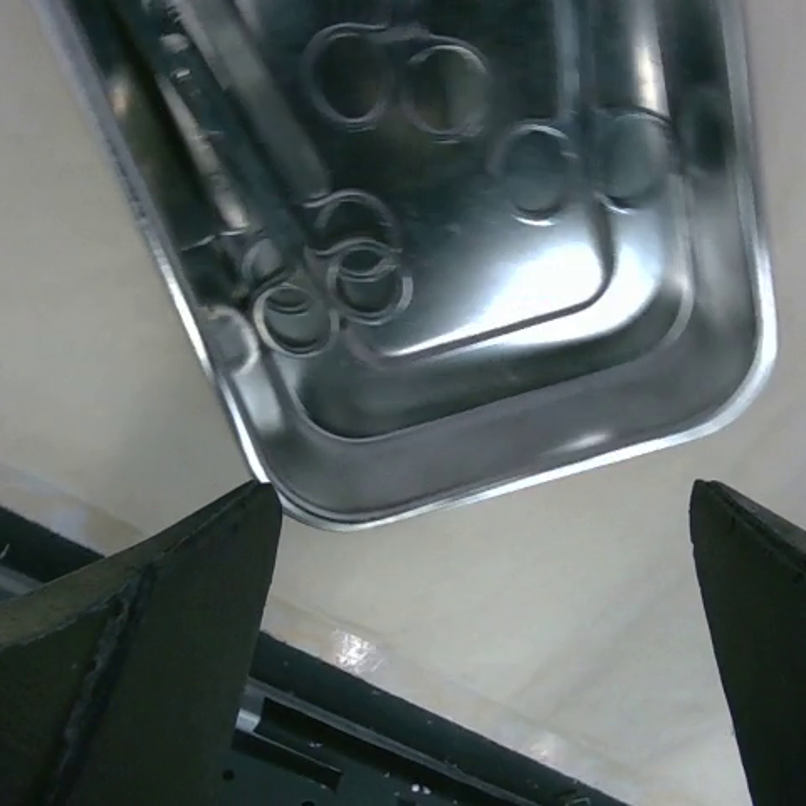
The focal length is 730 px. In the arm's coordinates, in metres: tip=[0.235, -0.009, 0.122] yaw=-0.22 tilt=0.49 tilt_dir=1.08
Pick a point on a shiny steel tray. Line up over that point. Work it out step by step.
Shiny steel tray: at (437, 177)
Spot straight below the gripper: (437, 341)
Offset right in the picture ≈ 0.000 m
Offset up in the picture ≈ 0.053 m
Picture right, in the arm's axes = (cos(yaw), sin(yaw)) = (cos(-0.22), sin(-0.22)) = (0.976, -0.218)
Picture up, in the arm's axes = (-sin(yaw), cos(yaw)) = (0.218, 0.976)
Move = offset right · picture right + offset up · picture up = 0.000 · (0.976, -0.218) + 0.053 · (0.218, 0.976) = (0.012, 0.052) m
New position = tip + move = (0.235, -0.009) + (0.012, 0.052) = (0.247, 0.043) m
Length of the move = √(0.012² + 0.052²) = 0.053 m
Already lined up (within 0.02 m)? 0.053 ≥ 0.02, so no
